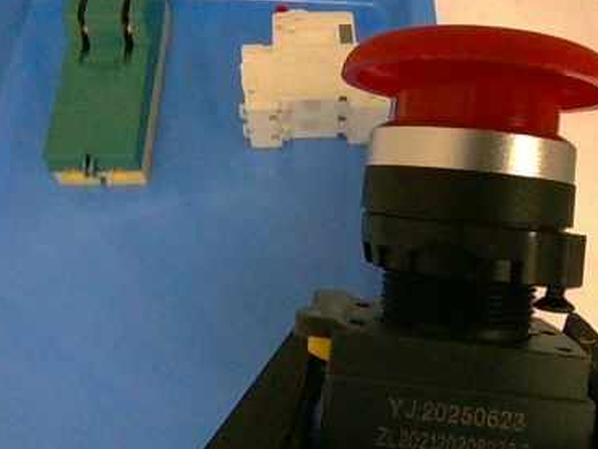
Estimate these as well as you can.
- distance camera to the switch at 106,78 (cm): 32.8
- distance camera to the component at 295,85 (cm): 31.9
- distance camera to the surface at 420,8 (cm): 35.4
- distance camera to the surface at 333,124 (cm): 33.6
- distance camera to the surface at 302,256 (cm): 31.8
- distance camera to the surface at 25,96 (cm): 36.1
